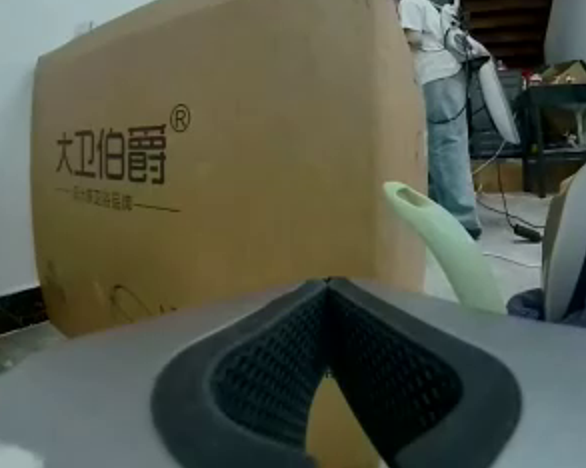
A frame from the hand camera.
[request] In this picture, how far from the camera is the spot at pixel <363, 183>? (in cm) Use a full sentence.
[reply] Along the camera's viewing axis, the spot at pixel <363, 183> is 26.8 cm out.
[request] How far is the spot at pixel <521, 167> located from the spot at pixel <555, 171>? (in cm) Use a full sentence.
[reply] The estimated distance from the spot at pixel <555, 171> to the spot at pixel <521, 167> is 30.4 cm.
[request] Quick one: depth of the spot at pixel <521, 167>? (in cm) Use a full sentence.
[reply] The range from the camera to the spot at pixel <521, 167> is 217.3 cm.
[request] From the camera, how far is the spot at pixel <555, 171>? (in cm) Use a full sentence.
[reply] Seen from the camera, the spot at pixel <555, 171> lies at a depth of 192.6 cm.
